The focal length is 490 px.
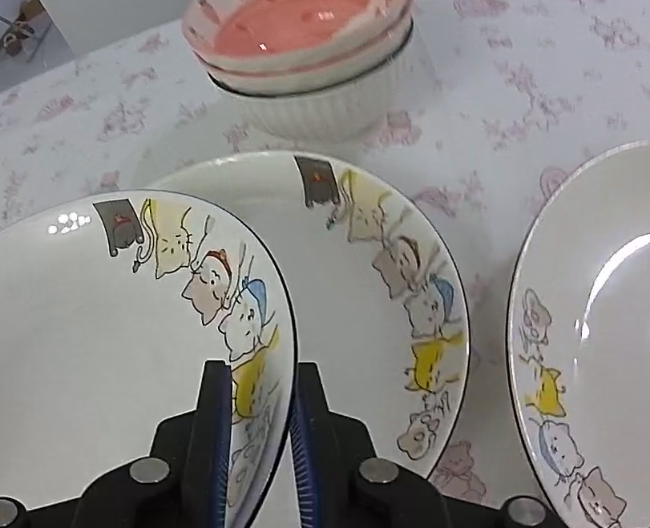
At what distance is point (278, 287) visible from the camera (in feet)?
0.451

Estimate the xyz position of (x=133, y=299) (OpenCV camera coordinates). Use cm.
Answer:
(-7.3, 1.4, 17.9)

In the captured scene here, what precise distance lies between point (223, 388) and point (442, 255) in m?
0.107

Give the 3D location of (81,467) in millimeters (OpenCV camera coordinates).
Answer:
(-82, 72, 146)

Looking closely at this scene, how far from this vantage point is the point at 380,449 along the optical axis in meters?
0.171

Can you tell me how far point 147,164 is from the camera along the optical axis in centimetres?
31.4

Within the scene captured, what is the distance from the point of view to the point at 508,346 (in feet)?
0.529

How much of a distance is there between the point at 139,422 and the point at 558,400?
0.497 feet

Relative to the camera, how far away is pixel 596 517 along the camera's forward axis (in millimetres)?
149

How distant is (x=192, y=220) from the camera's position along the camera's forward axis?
174 mm

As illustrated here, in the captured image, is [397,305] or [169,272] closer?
[169,272]

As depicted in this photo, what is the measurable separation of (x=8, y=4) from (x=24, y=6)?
0.161 metres

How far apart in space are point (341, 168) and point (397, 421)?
0.376 ft

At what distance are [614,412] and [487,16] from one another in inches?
11.46

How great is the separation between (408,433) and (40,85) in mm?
498

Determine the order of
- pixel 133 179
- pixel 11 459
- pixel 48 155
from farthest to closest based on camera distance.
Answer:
pixel 48 155 > pixel 133 179 > pixel 11 459

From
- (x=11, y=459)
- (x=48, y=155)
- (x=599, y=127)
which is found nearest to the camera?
(x=11, y=459)

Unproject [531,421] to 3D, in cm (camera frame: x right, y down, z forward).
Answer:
(7.1, 5.2, 14.9)

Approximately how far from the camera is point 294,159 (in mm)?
235

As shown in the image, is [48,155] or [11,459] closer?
[11,459]

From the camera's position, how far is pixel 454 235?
9.12 inches

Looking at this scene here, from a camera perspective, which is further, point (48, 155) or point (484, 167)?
point (48, 155)

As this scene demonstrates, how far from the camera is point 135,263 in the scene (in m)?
0.183
